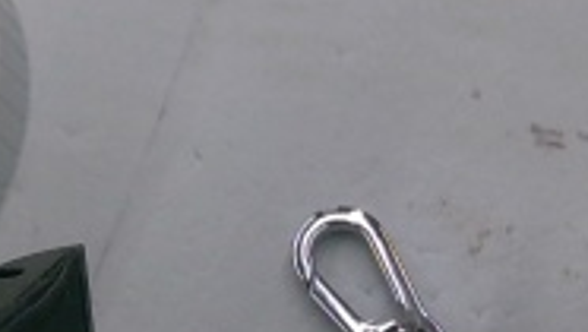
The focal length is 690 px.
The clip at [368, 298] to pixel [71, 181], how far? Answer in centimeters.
about 8.3 centimeters
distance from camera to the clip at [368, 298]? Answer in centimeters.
about 15.7 centimeters
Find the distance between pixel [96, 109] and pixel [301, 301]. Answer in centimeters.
about 7.9 centimeters
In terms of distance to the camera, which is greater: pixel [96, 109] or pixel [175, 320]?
pixel [96, 109]
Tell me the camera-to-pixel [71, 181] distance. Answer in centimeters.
about 18.1 centimeters
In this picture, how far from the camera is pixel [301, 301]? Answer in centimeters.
about 15.9 centimeters
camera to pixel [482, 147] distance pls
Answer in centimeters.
about 17.1 centimeters
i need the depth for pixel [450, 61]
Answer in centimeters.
about 18.4 centimeters
